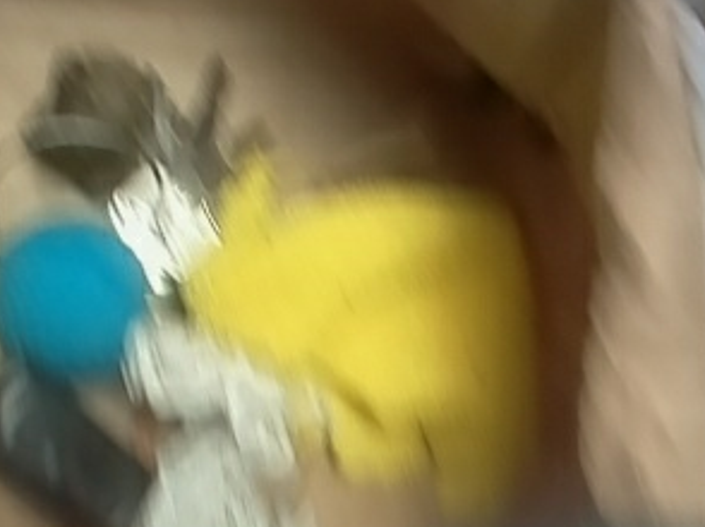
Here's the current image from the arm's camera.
Determine whether the spot at [466, 336] or the spot at [464, 77] is closer to the camera.
(a) the spot at [464, 77]
(b) the spot at [466, 336]
(b)
I'd like the distance from the camera to the spot at [480, 200].
(a) 171 mm
(b) 240 mm
(c) 122 mm
(b)
What's the camera's distance to the spot at [80, 209]?
(a) 105 mm
(b) 438 mm
(c) 215 mm
(c)
